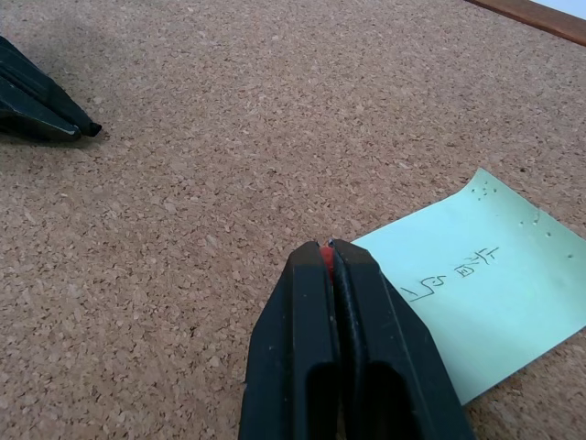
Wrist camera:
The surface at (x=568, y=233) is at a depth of 0.11 m.
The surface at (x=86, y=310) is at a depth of 0.10 m.
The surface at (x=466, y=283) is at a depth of 0.10 m.
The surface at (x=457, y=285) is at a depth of 0.10 m.
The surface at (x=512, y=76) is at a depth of 0.15 m.
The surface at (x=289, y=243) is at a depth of 0.11 m.
